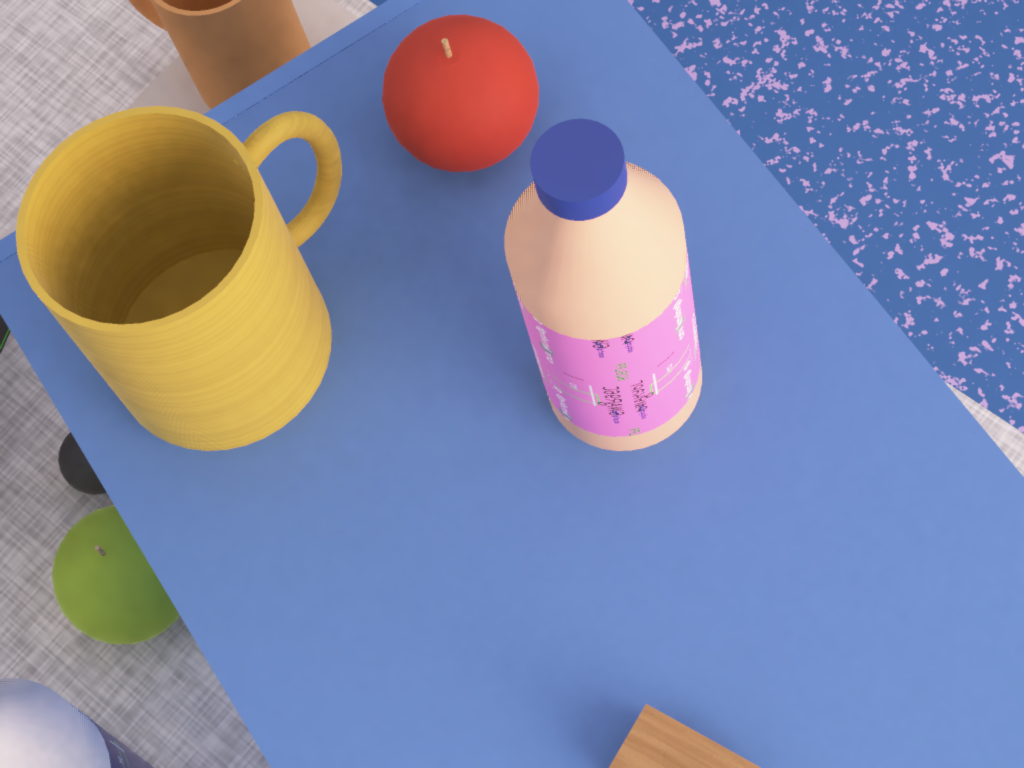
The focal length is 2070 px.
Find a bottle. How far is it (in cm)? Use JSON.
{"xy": [605, 289], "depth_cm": 68.2}
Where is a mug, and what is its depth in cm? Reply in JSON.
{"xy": [166, 245], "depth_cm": 84.1}
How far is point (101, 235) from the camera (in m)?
0.805
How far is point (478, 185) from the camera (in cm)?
85.6
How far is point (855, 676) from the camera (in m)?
0.754
